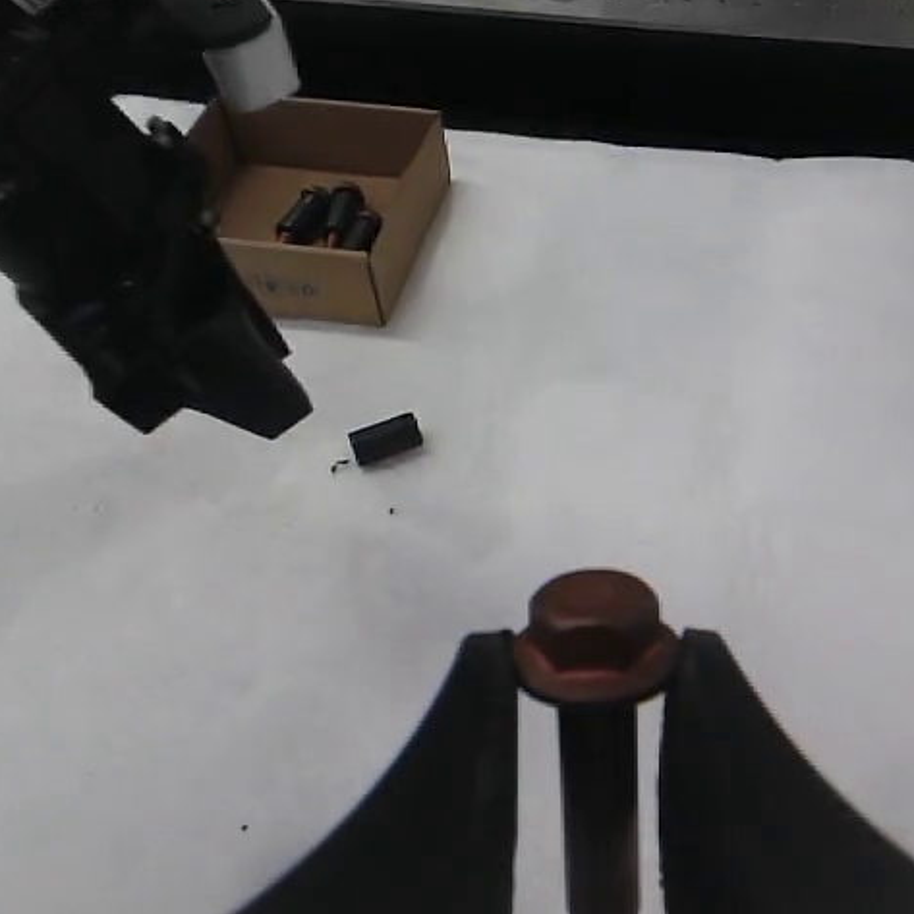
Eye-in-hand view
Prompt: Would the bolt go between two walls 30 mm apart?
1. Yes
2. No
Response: 1

